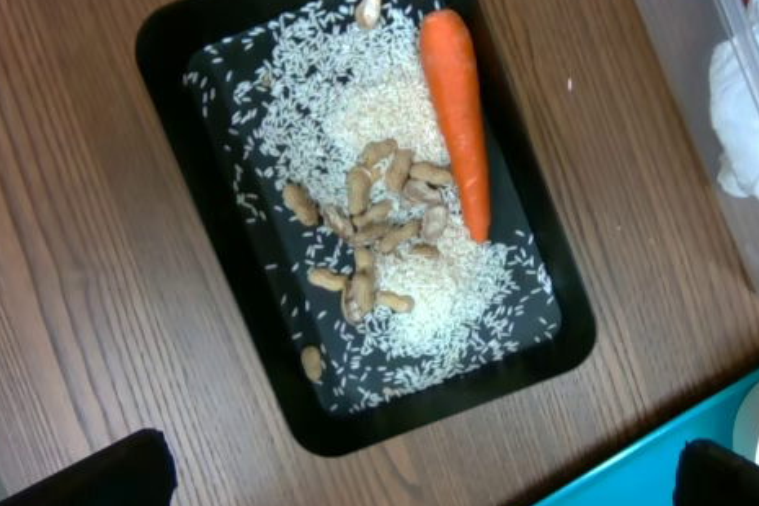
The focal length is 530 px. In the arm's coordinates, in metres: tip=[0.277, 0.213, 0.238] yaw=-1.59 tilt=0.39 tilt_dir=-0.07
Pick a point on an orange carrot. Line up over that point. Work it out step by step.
Orange carrot: at (448, 53)
Going straight down, the gripper lands at: (417, 301)
Offset right in the image: about 0.016 m
Offset up in the image: about 0.142 m
Image right, in the arm's axes = (cos(yaw), sin(yaw)) = (cos(-1.59), sin(-1.59)) = (-0.019, -1.000)
Image up, in the arm's axes = (-sin(yaw), cos(yaw)) = (1.000, -0.019)
Move = offset right * image right + offset up * image up = 0.016 * (-0.019, -1.000) + 0.142 * (1.000, -0.019) = (0.142, -0.019) m
New position = tip + move = (0.277, 0.213) + (0.142, -0.019) = (0.419, 0.194) m
Length of the move = sqrt(0.142^2 + (-0.019)^2) = 0.143 m
Already lined up (within 0.02 m)? 0.143 >= 0.02, so no
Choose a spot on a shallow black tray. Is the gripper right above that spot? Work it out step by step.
Shallow black tray: at (240, 2)
Going straight down, the gripper lands at: (417, 301)
Offset right in the image: about -0.103 m
Offset up in the image: about 0.175 m
Image right, in the arm's axes = (cos(yaw), sin(yaw)) = (cos(-1.59), sin(-1.59)) = (-0.019, -1.000)
Image up, in the arm's axes = (-sin(yaw), cos(yaw)) = (1.000, -0.019)
Move = offset right * image right + offset up * image up = -0.103 * (-0.019, -1.000) + 0.175 * (1.000, -0.019) = (0.177, 0.100) m
New position = tip + move = (0.277, 0.213) + (0.177, 0.100) = (0.454, 0.313) m
Length of the move = sqrt(0.177^2 + 0.100^2) = 0.203 m
Lined up (within 0.02 m)? 0.203 >= 0.02, so no
